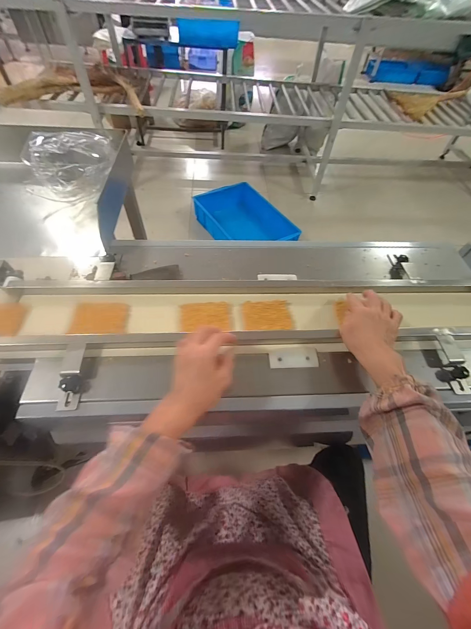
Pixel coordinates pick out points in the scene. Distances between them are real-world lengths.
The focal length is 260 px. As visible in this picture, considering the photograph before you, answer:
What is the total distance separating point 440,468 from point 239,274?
0.45 meters

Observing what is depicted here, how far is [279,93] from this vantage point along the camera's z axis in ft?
7.43

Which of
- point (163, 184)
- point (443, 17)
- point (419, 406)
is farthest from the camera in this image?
point (163, 184)

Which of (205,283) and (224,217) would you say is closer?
(205,283)

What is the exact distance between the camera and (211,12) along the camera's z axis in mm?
1697

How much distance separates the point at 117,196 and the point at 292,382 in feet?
1.99

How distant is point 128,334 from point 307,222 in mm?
2221

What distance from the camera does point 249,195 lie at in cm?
189.7

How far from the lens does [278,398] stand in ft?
1.52

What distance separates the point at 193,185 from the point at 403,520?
2427 millimetres

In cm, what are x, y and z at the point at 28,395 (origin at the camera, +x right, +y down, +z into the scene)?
(-32.3, 12.6, 41.1)

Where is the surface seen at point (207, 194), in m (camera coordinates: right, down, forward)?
(-0.208, -0.895, 1.963)

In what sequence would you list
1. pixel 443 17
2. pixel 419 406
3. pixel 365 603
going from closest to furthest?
pixel 419 406, pixel 365 603, pixel 443 17

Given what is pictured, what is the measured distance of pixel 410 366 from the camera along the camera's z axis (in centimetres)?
50.1

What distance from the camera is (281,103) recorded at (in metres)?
2.29

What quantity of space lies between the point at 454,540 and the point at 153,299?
53.0 cm

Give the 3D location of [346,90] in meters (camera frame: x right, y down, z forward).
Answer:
(0.691, -1.397, 1.649)

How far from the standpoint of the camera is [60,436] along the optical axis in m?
0.50

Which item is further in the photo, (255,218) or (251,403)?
(255,218)

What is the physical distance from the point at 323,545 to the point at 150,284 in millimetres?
595

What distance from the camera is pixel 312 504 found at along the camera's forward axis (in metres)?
0.58

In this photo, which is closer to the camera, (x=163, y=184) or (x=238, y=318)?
(x=238, y=318)

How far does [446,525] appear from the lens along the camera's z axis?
0.900 feet
